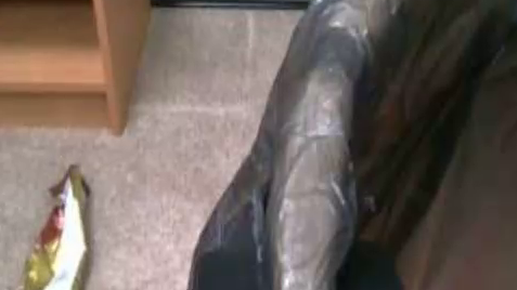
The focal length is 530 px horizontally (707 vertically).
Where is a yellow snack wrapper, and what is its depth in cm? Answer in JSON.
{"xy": [57, 261], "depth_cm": 65.1}
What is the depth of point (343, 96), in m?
0.129
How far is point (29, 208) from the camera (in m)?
0.728
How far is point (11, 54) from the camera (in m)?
0.849
